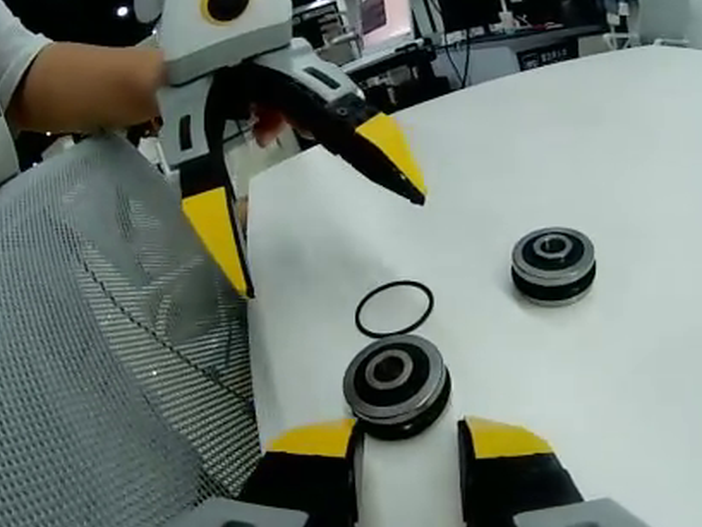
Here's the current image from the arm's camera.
nearer the camera, the point at (682,121) or the point at (661,483) - The point at (661,483).
estimated depth of the point at (316,436) - 9.3 cm.
camera-to-point at (630,186) distance - 20.0 cm.
the point at (661,483) → the point at (457,126) length - 46.1 cm.
estimated depth of the point at (457,126) - 44.8 cm.
